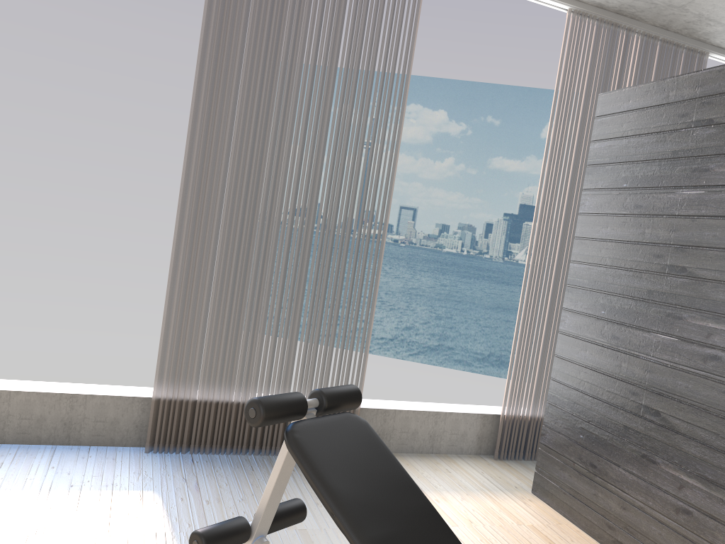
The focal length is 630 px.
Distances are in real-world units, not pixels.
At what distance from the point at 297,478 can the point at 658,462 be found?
1650 millimetres

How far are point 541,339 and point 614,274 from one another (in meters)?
1.02

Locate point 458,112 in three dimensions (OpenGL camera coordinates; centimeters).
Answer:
(490, 812, -3207)

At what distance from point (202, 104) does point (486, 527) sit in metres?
2.40

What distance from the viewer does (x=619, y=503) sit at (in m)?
2.80

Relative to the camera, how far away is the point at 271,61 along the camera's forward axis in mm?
3141

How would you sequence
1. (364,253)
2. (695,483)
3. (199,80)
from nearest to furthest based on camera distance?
(695,483) → (199,80) → (364,253)

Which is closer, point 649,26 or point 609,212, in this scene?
point 609,212

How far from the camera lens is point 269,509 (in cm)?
196

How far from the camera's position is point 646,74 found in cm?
394

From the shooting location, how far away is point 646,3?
11.6 feet

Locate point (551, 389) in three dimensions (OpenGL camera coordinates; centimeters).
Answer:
(100, -62, -333)

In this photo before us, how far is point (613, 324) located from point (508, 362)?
3003 centimetres

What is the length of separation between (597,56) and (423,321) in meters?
29.3

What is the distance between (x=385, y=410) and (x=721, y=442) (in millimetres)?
1768

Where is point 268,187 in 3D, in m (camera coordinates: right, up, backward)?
(-0.48, 0.44, -3.23)

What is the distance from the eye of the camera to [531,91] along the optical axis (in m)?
31.4

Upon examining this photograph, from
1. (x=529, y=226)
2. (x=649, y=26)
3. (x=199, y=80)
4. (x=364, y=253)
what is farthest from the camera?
(x=529, y=226)

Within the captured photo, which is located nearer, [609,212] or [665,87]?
[665,87]

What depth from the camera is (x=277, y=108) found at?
10.4ft

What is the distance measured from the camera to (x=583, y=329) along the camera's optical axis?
3.16m

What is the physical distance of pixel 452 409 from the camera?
385 cm

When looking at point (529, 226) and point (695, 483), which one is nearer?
point (695, 483)
